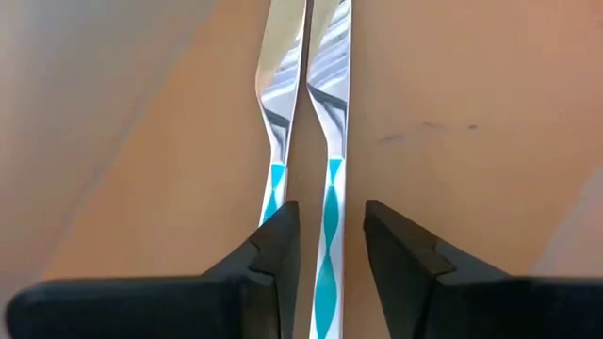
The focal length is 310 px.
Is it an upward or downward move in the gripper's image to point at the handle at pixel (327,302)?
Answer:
down
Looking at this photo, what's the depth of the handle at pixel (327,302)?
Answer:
approximately 11.2 centimetres
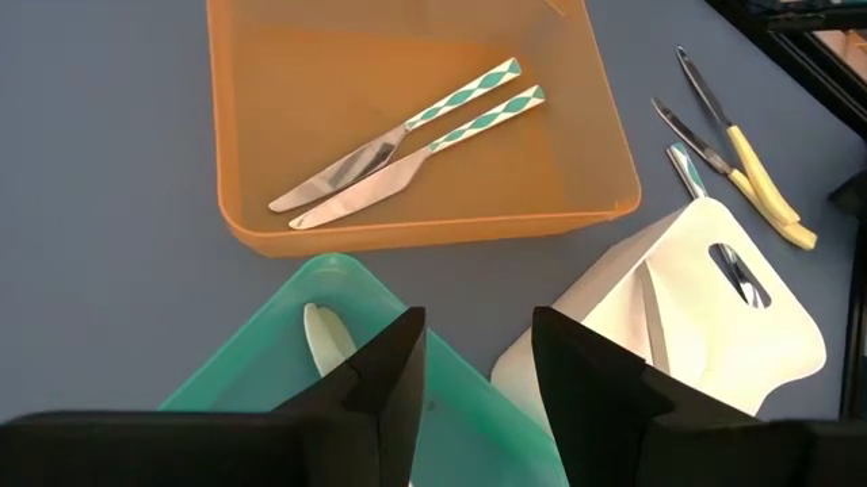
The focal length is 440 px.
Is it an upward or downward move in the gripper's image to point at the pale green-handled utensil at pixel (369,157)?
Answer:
up
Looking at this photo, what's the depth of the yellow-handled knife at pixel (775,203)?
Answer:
approximately 41.5 centimetres
